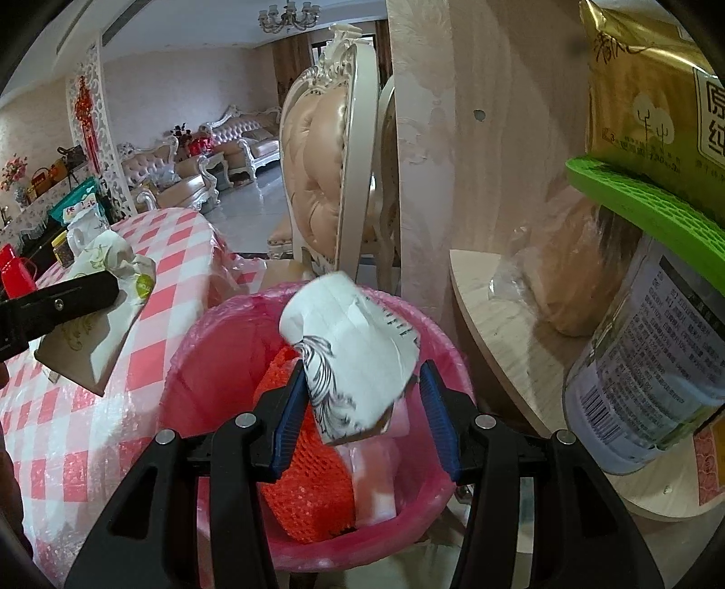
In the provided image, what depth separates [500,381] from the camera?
0.165 meters

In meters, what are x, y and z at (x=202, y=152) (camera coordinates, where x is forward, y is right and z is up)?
(2.833, -2.135, 1.924)

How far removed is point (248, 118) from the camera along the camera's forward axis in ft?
12.838

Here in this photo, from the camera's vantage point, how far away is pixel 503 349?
0.567 feet

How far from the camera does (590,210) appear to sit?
0.425ft

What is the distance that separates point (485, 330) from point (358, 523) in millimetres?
193

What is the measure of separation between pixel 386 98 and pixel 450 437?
1.321 ft

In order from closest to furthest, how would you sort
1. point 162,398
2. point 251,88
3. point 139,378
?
point 162,398, point 139,378, point 251,88

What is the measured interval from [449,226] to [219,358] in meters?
0.266

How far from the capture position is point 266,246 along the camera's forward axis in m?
2.091

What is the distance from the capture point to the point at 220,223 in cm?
257.3

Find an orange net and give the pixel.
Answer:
(308,490)

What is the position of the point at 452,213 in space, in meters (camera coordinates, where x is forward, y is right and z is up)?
(0.248, 0.083, 0.081)

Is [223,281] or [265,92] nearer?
[223,281]

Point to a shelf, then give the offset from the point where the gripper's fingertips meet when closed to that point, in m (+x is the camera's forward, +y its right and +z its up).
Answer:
[499, 308], offset (0.071, 0.103, 0.029)

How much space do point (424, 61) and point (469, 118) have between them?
2.77 inches

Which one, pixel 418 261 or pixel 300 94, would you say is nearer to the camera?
pixel 418 261

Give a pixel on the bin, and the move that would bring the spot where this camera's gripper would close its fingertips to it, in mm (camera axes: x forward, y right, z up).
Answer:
[218, 317], offset (102, -137, 19)

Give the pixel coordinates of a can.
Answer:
(644, 385)

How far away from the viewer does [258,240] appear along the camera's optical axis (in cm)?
218.8

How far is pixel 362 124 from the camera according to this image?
0.299 meters
